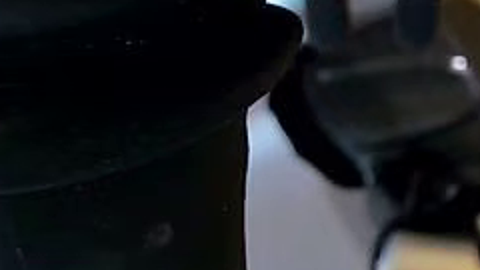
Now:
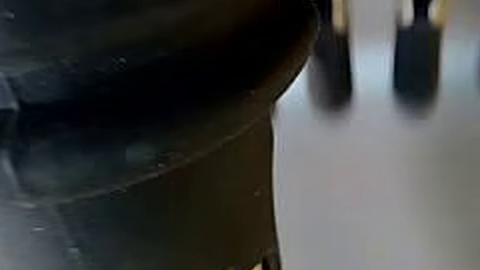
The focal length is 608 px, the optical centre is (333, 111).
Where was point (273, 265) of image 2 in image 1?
on the gripper
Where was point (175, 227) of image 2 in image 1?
on the gripper
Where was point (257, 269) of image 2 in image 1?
on the gripper
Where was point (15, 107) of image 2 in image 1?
on the gripper
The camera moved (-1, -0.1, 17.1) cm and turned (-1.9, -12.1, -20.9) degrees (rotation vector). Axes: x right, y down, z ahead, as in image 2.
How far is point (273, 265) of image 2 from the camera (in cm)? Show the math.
Same point in image 1: it moves with the camera, so can't triangulate
Depth ≈ 9.5 cm
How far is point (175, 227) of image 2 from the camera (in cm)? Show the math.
Same point in image 1: it moves with the camera, so can't triangulate
Depth ≈ 7.5 cm
